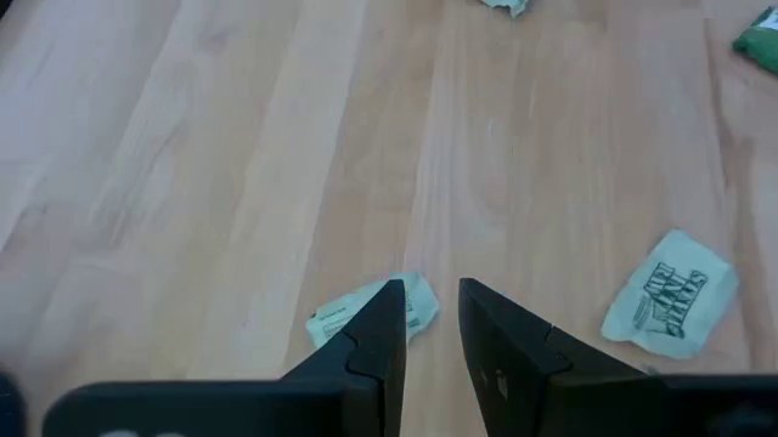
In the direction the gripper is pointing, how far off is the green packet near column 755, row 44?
4.6 in
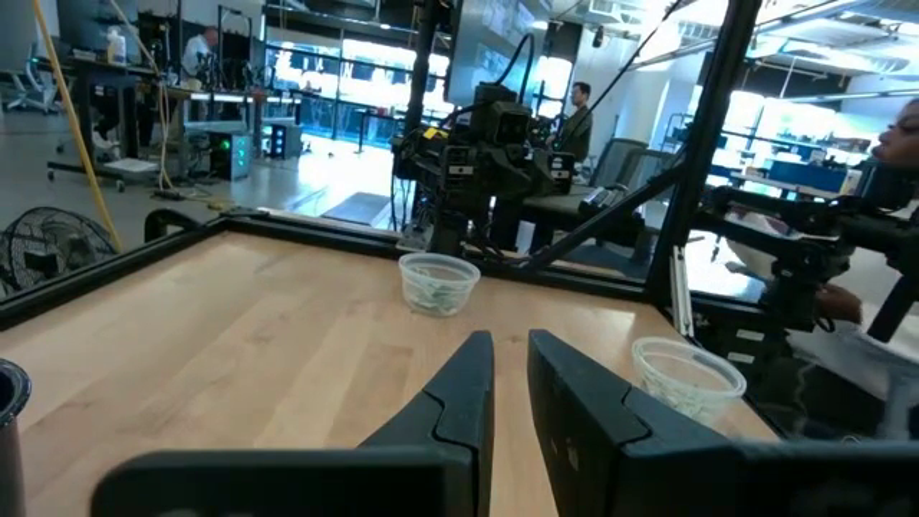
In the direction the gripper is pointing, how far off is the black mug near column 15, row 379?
3.7 in
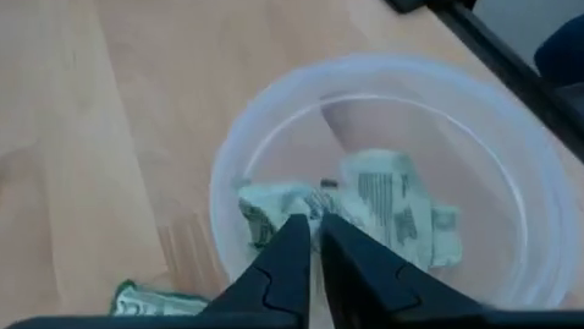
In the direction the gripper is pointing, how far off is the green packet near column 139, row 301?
1.1 in
